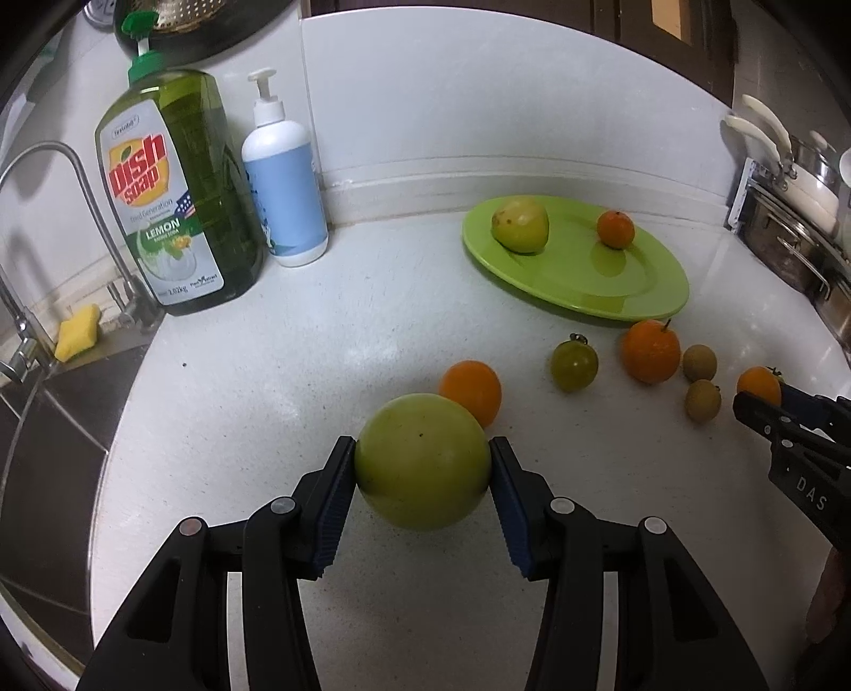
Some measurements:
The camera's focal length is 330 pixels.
Horizontally speaking, is the white pump bottle located at <284, 175> between the big green fruit located at <422, 459> and the left edge of the image?
A) yes B) no
Answer:
A
In an unmirrored copy of the camera image, which side of the big green fruit located at <422, 459> would the white pump bottle located at <284, 175> appear on: left or right?
A) right B) left
Answer:
B
If the picture were mirrored top-to-bottom, would the big green fruit located at <422, 459> then sit nearer the bottom edge than the green dish soap bottle located at <170, 202>?
A) no B) yes
Answer:
A
Reading the photo right to left like a line of Arabic text, do you come to the green dish soap bottle located at <170, 202> after or before the photo's centre?
A) before B) after
Answer:
B
Would the green dish soap bottle located at <170, 202> sit on the left once the photo is rotated through 180 degrees?
A) no B) yes
Answer:
A
